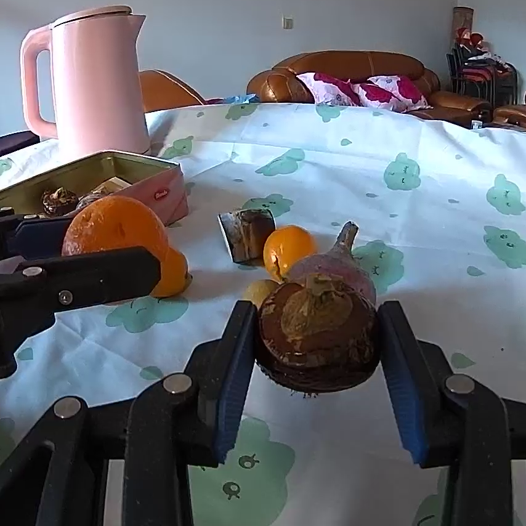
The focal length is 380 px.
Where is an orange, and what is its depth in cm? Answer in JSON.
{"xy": [287, 244], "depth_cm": 23.8}
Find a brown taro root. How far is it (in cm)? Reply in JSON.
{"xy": [318, 332], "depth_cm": 10.1}
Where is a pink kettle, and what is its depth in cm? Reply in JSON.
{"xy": [93, 44], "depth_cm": 38.6}
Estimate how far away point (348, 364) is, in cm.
9.9
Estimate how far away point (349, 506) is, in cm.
11.0
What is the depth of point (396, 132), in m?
0.455
